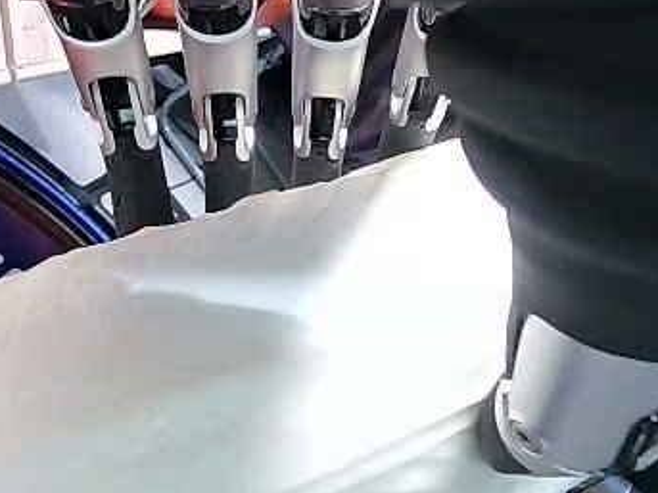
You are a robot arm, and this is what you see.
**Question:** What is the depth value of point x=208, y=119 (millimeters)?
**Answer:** Along the camera's viewing axis, point x=208, y=119 is 149 mm out.

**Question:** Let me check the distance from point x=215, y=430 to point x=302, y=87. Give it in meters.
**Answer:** Point x=302, y=87 lies at a distance from point x=215, y=430 of about 0.080 m.

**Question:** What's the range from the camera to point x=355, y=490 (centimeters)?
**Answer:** The z-distance from the camera to point x=355, y=490 is 11.0 cm.

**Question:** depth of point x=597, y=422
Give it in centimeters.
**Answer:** In camera coordinates, point x=597, y=422 has a depth of 9.0 cm.

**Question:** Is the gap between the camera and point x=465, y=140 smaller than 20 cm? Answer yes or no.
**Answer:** Yes

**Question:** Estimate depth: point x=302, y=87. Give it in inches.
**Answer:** In camera coordinates, point x=302, y=87 has a depth of 5.6 in.

